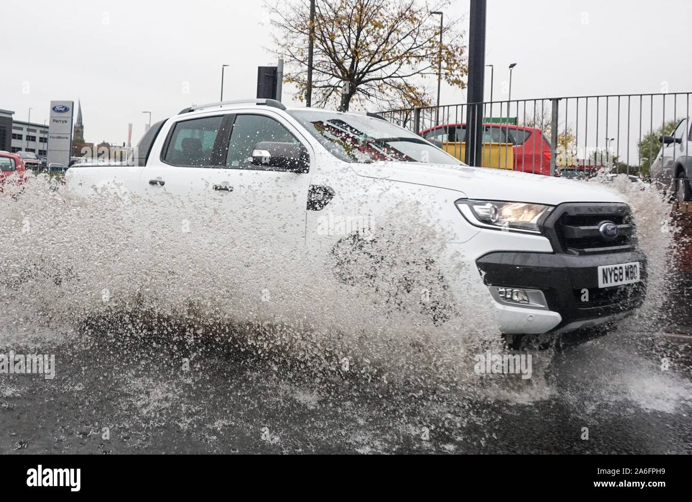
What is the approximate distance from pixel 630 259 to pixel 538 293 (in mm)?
874

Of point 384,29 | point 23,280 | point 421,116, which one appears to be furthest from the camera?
point 384,29

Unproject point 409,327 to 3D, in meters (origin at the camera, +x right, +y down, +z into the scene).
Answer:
(0.35, 0.42, 3.42)

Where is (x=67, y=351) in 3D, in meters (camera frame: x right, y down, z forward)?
(-1.92, 0.69, 4.30)

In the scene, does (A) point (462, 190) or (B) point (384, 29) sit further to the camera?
(B) point (384, 29)

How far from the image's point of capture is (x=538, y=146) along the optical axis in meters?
8.72

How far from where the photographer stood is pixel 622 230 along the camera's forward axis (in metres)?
3.78

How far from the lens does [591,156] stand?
8.01m

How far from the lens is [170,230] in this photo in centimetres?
464

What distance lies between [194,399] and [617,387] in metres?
2.52

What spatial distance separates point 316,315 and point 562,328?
55.2 inches

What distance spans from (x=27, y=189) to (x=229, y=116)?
6.51 feet

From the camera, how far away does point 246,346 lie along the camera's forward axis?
4.49m

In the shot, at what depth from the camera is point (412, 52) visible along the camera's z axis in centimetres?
1803

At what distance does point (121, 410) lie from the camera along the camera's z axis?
10.4ft

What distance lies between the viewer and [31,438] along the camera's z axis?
2.84 meters

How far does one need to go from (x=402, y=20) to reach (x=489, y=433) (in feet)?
54.7

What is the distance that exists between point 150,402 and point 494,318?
1858 millimetres

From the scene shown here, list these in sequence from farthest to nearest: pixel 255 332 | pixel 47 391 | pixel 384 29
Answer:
1. pixel 384 29
2. pixel 255 332
3. pixel 47 391

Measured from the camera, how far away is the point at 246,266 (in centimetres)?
405

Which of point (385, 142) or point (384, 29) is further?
point (384, 29)

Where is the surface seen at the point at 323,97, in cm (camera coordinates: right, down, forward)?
(-68, -464, 1883)

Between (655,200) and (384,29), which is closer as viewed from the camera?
(655,200)
